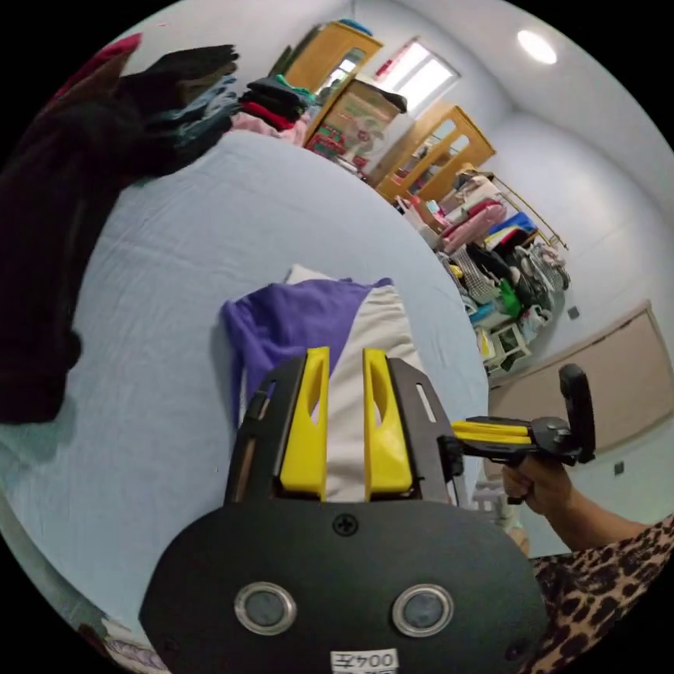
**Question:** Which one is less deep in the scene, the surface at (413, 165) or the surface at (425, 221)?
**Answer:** Pretty sure it's the surface at (425, 221).

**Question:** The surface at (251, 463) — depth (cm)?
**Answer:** 6 cm or so.

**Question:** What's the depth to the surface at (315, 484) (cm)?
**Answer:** Looks like 6 cm.

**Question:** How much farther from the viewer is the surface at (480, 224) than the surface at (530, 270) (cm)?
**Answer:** 42 cm farther.

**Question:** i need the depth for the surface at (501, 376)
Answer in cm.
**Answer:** 191 cm or so.

